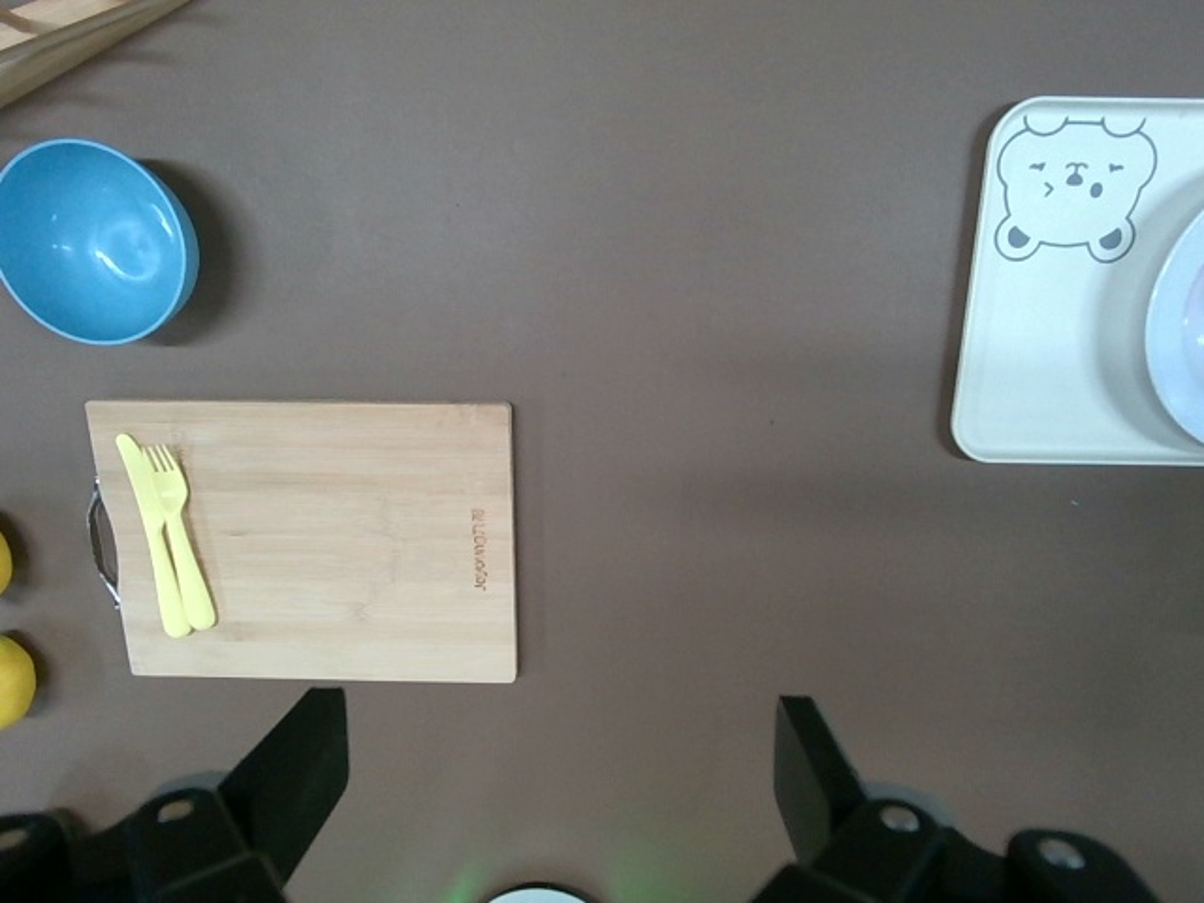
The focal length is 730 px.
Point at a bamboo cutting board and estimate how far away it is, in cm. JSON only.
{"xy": [339, 546], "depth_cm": 58.8}
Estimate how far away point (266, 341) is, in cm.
56.0
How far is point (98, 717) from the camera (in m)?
0.641
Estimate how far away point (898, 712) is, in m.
0.638
